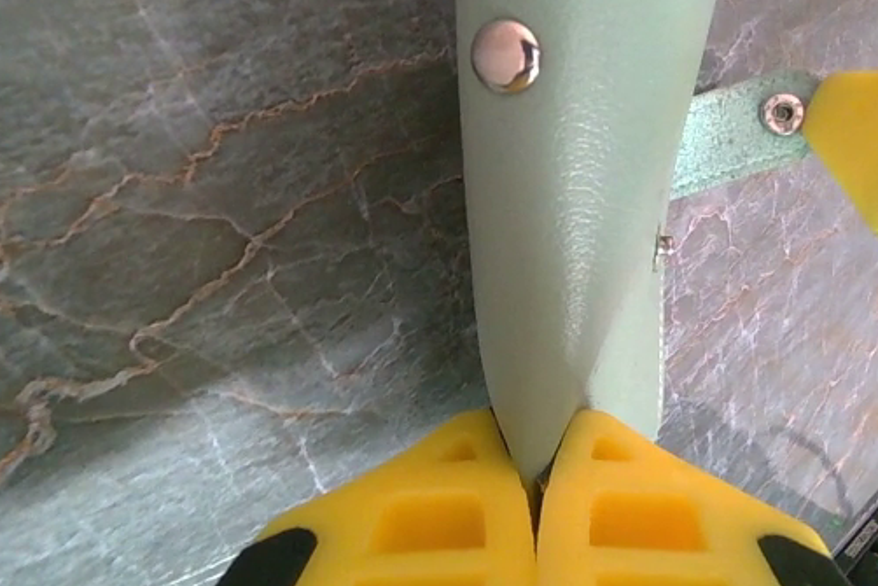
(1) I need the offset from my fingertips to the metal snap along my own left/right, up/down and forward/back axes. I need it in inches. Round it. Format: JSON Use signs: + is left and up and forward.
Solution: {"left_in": 0, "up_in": 2, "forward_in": 0}
